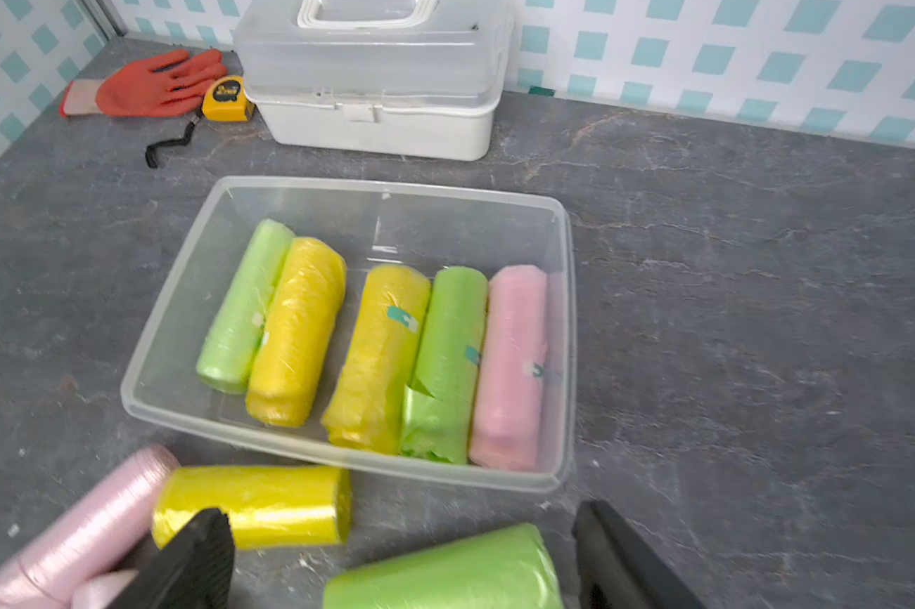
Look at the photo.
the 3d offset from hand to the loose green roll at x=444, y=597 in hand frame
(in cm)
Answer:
2.5 centimeters right; 20.0 centimeters down; 11.1 centimeters forward
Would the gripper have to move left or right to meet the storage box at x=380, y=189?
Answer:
left
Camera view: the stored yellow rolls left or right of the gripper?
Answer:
left
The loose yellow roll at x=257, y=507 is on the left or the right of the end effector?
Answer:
left
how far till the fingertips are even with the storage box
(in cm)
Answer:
31.9 centimeters
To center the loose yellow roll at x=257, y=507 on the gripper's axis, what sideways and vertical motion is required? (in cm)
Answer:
9.7 centimeters left; 18.3 centimeters down
